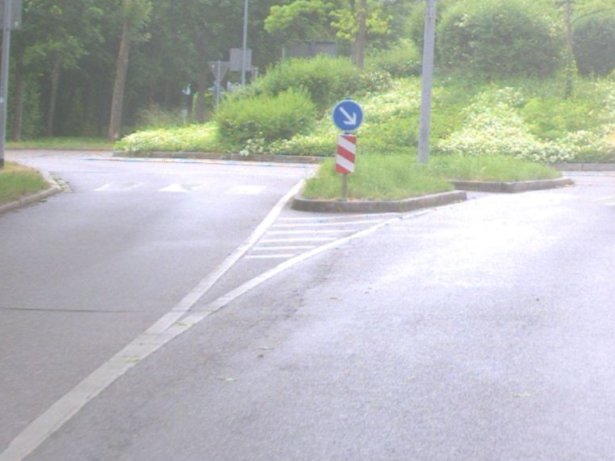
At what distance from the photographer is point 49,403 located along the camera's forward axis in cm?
1477

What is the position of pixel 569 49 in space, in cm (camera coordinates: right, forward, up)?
(599, 6265, 414)

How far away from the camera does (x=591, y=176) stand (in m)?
47.8

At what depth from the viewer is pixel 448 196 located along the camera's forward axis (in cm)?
3683

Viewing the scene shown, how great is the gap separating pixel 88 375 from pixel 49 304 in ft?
18.8

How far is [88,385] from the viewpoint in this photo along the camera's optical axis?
1548cm

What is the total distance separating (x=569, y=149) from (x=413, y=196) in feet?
63.8

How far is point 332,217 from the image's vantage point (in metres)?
36.5

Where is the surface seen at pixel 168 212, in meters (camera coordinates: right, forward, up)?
(-1.85, 36.70, 0.25)

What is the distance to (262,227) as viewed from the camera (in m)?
33.6

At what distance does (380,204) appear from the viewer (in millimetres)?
36839

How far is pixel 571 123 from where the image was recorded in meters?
58.9

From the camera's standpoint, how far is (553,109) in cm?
5885

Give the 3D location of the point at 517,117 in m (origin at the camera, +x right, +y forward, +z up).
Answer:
(4.50, 58.69, 2.41)
